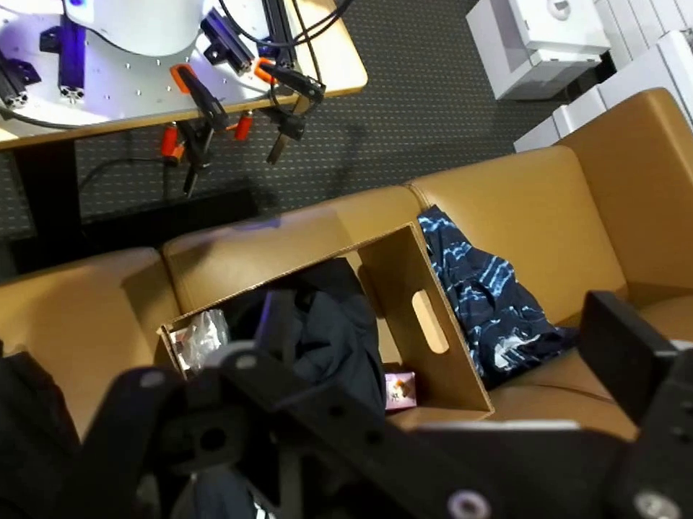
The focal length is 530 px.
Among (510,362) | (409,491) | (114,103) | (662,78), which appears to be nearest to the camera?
(409,491)

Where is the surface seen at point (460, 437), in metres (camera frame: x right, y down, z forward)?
(0.020, 0.032, 0.094)

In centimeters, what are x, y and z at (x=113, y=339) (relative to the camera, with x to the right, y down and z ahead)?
(-37.0, 12.8, 84.0)

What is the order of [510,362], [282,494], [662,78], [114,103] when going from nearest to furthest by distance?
[282,494] < [114,103] < [510,362] < [662,78]

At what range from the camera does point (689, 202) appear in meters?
1.185

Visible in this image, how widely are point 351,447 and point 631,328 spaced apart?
0.090m

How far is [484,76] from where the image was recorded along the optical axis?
2.061 meters

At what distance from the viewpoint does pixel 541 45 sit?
1.871 m

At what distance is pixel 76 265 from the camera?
86.9 cm

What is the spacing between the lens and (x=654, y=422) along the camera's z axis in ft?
0.291

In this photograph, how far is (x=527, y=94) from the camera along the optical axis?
82.33 inches

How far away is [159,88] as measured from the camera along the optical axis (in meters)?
0.697

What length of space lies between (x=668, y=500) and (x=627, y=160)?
1.402m

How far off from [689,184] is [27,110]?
1260mm

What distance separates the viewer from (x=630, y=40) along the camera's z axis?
2000 millimetres

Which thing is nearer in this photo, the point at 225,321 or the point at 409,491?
the point at 409,491

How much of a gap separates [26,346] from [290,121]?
52.3 cm

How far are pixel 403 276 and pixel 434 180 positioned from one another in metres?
0.419

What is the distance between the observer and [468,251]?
3.705 feet

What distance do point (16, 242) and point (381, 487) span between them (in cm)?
128.1

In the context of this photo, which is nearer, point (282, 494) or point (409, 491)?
point (409, 491)

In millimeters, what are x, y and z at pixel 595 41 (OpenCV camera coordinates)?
(933, -818, 1995)

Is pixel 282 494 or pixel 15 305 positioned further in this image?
pixel 15 305
